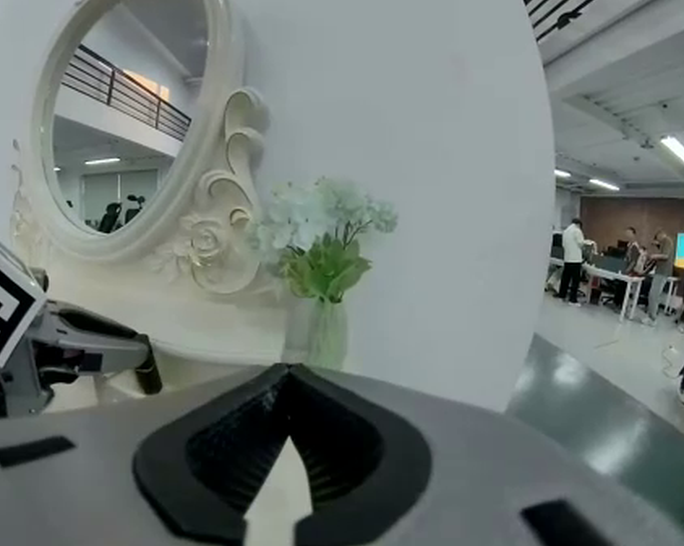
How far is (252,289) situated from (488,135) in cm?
49.2

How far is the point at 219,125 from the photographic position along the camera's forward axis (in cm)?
27.7

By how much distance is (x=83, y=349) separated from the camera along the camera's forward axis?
0.409ft

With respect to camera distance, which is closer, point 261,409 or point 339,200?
point 261,409

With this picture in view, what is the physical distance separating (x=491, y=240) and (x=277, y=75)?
1.531 ft

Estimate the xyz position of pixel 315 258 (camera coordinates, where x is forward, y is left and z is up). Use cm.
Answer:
(27.4, 3.0, 1.6)

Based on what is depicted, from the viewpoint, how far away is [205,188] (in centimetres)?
30.0

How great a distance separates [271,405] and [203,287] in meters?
0.309

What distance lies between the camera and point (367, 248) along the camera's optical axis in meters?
0.395

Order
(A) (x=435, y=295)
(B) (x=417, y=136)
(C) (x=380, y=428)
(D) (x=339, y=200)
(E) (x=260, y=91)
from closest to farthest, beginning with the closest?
(C) (x=380, y=428) → (D) (x=339, y=200) → (E) (x=260, y=91) → (B) (x=417, y=136) → (A) (x=435, y=295)

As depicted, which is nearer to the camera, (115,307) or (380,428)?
(380,428)

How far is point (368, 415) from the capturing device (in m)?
0.071

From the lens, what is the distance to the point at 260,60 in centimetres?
28.6

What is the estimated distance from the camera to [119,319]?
236mm

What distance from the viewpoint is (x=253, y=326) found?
300 millimetres

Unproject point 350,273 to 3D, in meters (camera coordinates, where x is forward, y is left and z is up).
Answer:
(0.292, -0.011, 0.000)

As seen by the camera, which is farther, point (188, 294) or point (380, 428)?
point (188, 294)

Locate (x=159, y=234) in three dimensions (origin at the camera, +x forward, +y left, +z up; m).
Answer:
(0.307, 0.280, 0.056)

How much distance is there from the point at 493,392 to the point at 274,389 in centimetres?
62.5

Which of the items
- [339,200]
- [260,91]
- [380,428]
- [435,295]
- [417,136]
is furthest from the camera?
[435,295]

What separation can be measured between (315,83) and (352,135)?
0.341ft

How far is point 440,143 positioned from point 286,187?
27.9 cm

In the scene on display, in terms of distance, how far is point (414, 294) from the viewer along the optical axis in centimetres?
42.9
